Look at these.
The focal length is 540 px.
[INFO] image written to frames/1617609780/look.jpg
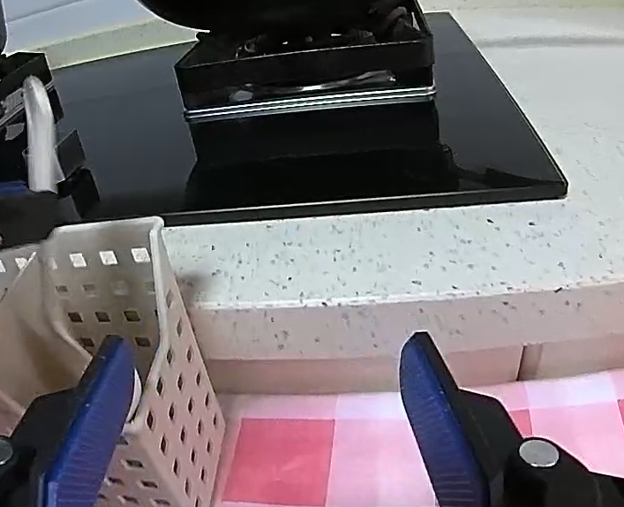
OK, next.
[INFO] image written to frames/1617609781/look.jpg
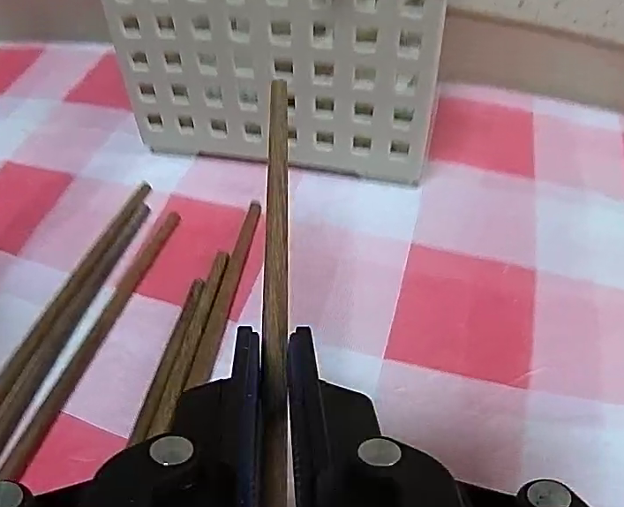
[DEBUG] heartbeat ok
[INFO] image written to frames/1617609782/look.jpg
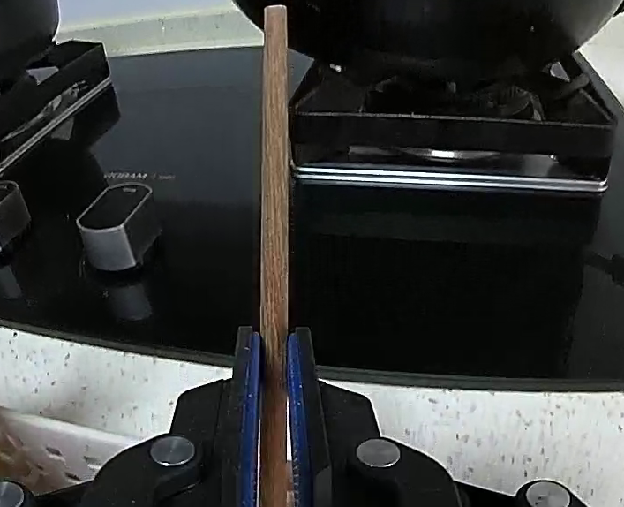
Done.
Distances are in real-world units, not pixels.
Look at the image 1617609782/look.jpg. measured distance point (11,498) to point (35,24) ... 19 inches
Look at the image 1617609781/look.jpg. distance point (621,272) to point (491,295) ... 3 inches
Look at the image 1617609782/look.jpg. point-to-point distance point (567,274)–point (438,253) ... 3 inches
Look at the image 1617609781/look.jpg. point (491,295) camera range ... 8 inches
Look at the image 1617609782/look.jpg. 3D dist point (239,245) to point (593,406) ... 8 inches
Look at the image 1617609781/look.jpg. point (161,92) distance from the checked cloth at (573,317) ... 8 inches
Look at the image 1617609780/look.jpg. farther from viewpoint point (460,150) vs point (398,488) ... point (460,150)
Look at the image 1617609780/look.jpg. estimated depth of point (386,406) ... 12 inches
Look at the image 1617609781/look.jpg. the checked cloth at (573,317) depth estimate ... 8 inches
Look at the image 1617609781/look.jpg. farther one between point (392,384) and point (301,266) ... point (301,266)
